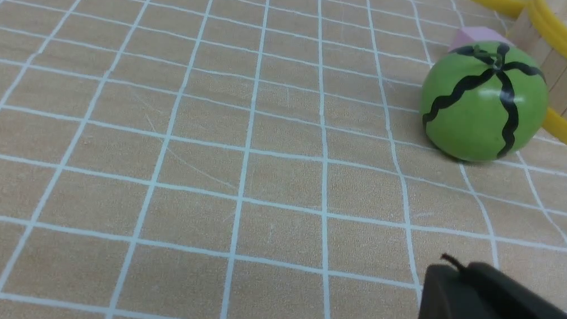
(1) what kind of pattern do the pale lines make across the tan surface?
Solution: a grid of squares
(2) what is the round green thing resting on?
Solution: the tan surface with pale blue lines
(3) From the camera, how far is the spot at pixel (37, 276)? Use mm. Roughly is fine. Answer in a sentence.
Solution: The image puts the spot at pixel (37, 276) at a depth of 211 millimeters.
(4) Find the distance between the spot at pixel (260, 282) and the camera. Use mm. Roughly is fine. Tell me briefly.
Solution: The depth of the spot at pixel (260, 282) is 236 millimeters.
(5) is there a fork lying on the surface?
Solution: no, there's no fork
(6) Measure the green melon @ (484, 103) to the spot at pixel (187, 39), straight line. Use mm. Roughly is fine. Answer in a sentence.
Solution: In the real scene, the green melon @ (484, 103) and the spot at pixel (187, 39) are separated by 210 millimeters, point to point.
(7) At what distance from the camera does the green melon @ (484, 103) appear? Use mm. Roughly is fine. Answer in a sentence.
Solution: From the look of it, the green melon @ (484, 103) is 299 millimeters from the camera.
